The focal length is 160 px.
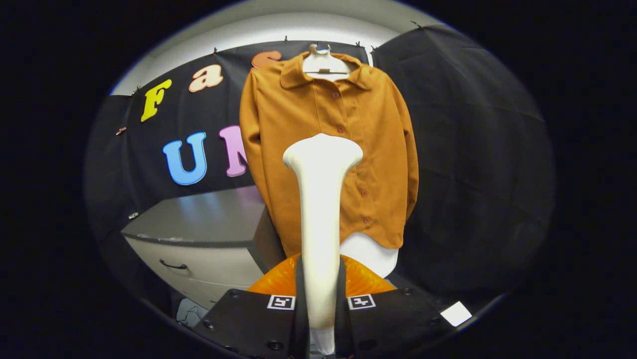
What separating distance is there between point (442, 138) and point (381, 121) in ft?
1.535

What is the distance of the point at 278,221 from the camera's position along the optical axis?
0.370 metres

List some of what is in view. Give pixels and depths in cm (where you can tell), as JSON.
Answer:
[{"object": "small white card", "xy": [456, 313]}, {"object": "grey cabinet", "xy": [198, 234], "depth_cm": 24.8}, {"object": "white hanger", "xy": [324, 62]}, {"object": "mustard-brown buttoned shirt", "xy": [381, 146], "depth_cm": 38.2}, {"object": "white garment steamer", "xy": [321, 199], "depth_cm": 12.6}]

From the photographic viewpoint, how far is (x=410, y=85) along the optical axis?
64.4cm

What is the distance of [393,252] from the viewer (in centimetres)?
48.1

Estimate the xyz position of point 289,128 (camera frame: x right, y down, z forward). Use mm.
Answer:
(-71, -145, 336)

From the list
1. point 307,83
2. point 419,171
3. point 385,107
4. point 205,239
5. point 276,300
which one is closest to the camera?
point 276,300

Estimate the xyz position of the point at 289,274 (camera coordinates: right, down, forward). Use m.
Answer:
(-0.023, 0.072, 0.098)

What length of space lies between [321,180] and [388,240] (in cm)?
42.6

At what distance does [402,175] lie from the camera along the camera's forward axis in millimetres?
411

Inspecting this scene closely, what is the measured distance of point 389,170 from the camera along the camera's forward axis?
40.0 centimetres

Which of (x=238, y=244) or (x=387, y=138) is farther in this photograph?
(x=387, y=138)

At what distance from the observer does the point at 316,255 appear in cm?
11.0

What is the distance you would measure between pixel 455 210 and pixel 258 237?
2.625 ft

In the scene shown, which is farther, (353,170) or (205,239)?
(353,170)

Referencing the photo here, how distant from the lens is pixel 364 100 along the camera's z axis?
347 mm

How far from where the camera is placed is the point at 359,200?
395 millimetres

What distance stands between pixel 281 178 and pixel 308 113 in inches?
7.02
